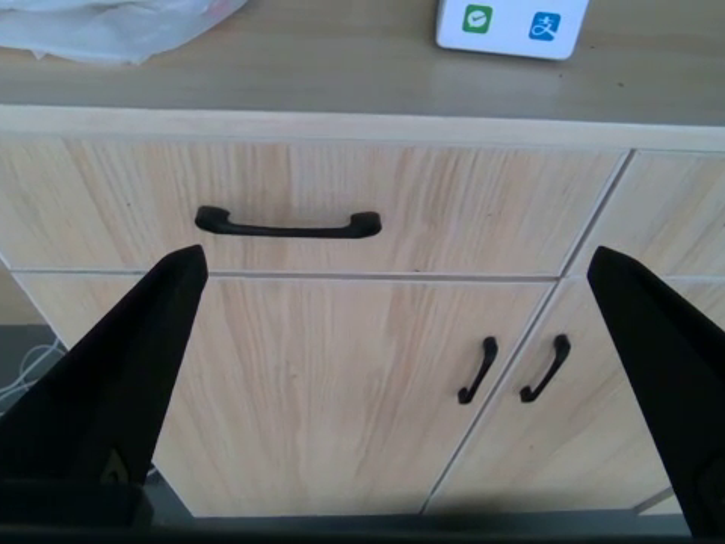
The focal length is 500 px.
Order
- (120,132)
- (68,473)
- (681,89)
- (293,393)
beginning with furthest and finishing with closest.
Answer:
(293,393) → (681,89) → (120,132) → (68,473)

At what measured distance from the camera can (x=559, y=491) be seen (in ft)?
2.881

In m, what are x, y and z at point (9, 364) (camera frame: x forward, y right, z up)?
(1.207, -0.842, -0.223)

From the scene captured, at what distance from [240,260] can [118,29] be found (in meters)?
0.159

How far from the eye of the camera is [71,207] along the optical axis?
32.0 centimetres

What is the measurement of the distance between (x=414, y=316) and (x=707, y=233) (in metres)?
0.223

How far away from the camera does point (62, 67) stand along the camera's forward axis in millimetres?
294

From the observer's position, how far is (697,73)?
337mm

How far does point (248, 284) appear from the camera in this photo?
38.5 cm

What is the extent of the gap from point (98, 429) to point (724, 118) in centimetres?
35.9

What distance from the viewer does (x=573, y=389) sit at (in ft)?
1.807

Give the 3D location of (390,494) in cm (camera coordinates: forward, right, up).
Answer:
(85.7, 4.9, -38.3)

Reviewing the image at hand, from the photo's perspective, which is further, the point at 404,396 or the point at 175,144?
the point at 404,396

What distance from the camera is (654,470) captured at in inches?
31.56

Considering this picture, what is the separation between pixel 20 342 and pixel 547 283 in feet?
4.304

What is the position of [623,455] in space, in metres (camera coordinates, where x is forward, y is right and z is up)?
(0.735, 0.385, -0.271)

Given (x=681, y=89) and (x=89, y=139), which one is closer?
(x=89, y=139)

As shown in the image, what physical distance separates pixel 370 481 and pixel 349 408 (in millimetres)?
283

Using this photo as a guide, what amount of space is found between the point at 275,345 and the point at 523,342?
0.749ft

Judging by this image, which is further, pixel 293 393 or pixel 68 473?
pixel 293 393

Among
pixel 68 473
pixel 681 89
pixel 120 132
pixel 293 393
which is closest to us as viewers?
pixel 68 473

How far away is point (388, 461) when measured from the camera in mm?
720

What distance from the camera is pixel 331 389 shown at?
530mm
